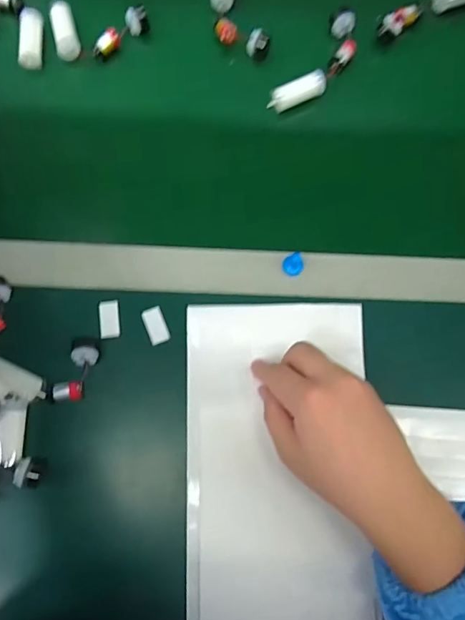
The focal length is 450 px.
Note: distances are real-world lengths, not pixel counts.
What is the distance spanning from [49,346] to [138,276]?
9.6cm

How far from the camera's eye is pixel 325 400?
0.971ft

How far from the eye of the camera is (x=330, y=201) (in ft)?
1.809

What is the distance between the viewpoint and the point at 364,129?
0.521m

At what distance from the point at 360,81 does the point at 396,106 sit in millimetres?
52

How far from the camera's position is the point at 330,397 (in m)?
0.296

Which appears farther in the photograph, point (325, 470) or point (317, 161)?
point (317, 161)

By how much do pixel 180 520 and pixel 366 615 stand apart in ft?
0.523

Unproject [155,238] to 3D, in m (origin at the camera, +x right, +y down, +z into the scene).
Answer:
(-0.108, -0.099, 0.635)

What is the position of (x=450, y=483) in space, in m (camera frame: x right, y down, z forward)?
(0.175, 0.140, 0.356)

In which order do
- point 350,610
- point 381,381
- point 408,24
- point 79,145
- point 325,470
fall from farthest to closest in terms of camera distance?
point 79,145 → point 408,24 → point 381,381 → point 350,610 → point 325,470

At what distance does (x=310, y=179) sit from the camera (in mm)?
558

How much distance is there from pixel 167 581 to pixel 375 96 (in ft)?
1.703

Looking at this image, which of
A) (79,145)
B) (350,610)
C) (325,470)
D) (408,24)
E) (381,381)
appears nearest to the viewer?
(325,470)

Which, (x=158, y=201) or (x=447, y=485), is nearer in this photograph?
(x=447, y=485)

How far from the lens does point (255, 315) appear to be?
386mm

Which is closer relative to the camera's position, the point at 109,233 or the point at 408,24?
the point at 408,24

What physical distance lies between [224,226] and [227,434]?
33.2 cm

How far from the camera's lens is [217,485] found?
0.352 metres

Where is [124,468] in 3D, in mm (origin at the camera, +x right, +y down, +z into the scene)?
(-89, 132, 363)

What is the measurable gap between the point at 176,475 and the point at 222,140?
41.2 centimetres

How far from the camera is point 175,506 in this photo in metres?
0.349

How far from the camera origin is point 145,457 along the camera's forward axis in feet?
1.191
